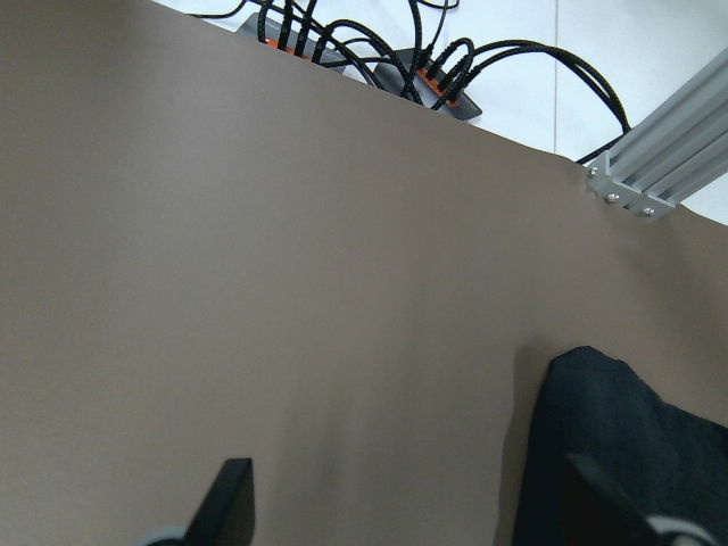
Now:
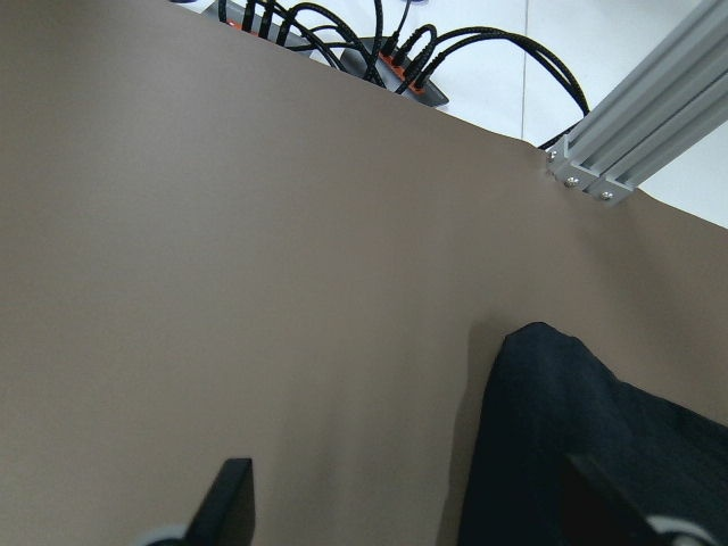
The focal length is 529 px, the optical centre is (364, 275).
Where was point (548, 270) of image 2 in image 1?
[591, 290]
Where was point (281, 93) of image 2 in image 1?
[322, 114]
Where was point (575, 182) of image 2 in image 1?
[615, 198]
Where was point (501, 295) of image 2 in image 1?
[545, 317]
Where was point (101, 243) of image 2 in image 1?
[155, 273]
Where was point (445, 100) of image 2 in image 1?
[478, 112]
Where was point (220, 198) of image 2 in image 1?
[267, 224]
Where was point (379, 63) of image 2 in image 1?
[415, 78]
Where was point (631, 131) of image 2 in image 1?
[676, 149]
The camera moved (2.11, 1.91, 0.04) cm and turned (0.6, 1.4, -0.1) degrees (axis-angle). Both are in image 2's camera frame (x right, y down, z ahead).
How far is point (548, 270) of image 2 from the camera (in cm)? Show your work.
In image 1: (591, 290)
Lens distortion: small
Without the rotation = (591, 290) rotated by (-0.6, -1.4, 0.1) degrees = (576, 296)
Shift in x = 576 − 548 = 28 px
Pixels from centre = 576 − 364 = 212 px
Depth = (focal length × move right − pixels from centre × move ahead) ÷ shift = (529 × 2.11 − 212 × 0.04) ÷ 28 = (1116.19 − 8.48) ÷ 28 = 1107.71 ÷ 28 = 39.6 cm
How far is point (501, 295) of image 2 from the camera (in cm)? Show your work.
In image 1: (545, 317)
Lens distortion: small
Without the rotation = (545, 317) rotated by (-0.6, -1.4, 0.1) degrees = (531, 323)
Shift in x = 531 − 501 = 30 px
Pixels from centre = 531 − 364 = 167 px
Depth = (focal length × move right − pixels from centre × move ahead) ÷ shift = (529 × 2.11 − 167 × 0.04) ÷ 30 = (1116.19 − 6.68) ÷ 30 = 1109.51 ÷ 30 = 37.0 cm
